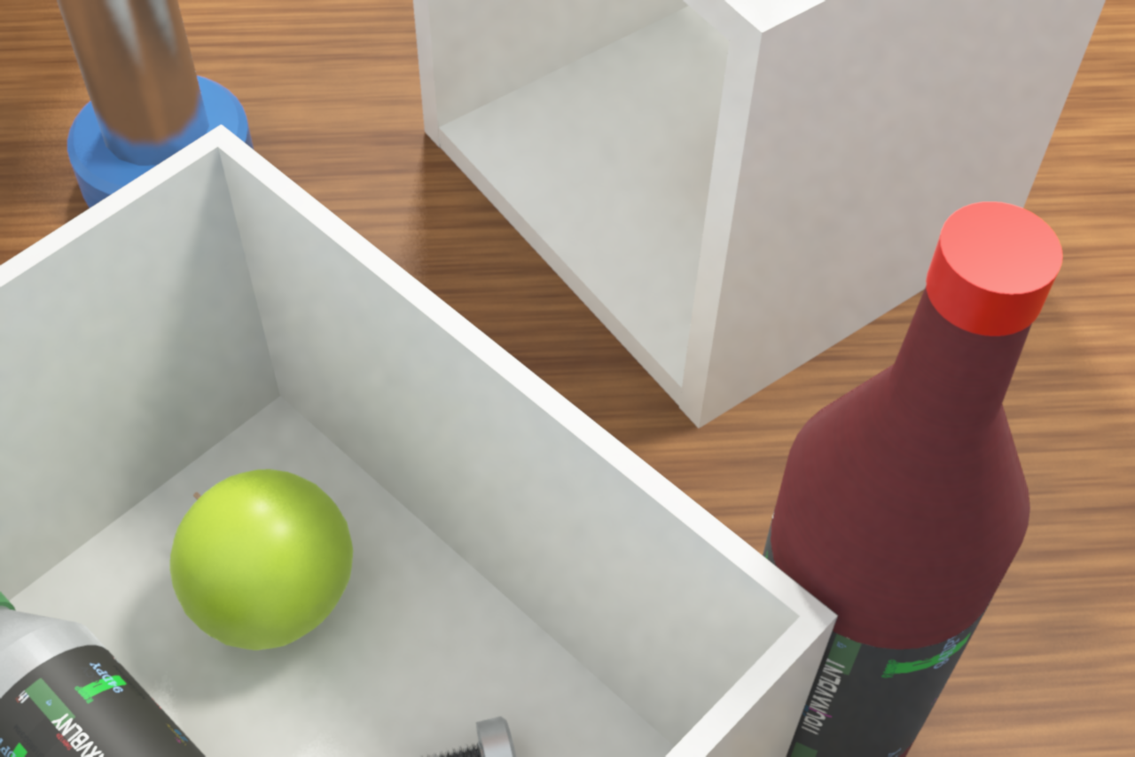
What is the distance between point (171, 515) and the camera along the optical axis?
25.97 inches

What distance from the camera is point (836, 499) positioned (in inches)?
17.18

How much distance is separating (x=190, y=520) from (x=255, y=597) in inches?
1.69

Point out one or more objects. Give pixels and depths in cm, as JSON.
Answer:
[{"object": "bottle", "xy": [915, 490], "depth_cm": 41.9}]

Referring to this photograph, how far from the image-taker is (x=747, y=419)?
698mm

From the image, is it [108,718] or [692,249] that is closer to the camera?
[108,718]

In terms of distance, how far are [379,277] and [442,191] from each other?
0.26 metres

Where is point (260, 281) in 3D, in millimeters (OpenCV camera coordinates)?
(-130, -41, 621)

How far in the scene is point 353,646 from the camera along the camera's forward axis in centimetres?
62.4

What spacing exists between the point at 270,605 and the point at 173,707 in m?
0.07

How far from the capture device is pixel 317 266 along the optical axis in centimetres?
56.3

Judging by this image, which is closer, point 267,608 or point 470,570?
point 267,608

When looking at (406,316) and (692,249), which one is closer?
(406,316)

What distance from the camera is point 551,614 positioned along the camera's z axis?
61.0cm

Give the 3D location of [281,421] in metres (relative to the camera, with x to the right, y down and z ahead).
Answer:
(-0.134, 0.020, 0.690)

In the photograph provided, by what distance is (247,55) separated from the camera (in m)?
0.84

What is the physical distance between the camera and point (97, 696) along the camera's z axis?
535mm

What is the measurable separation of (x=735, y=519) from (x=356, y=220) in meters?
0.26
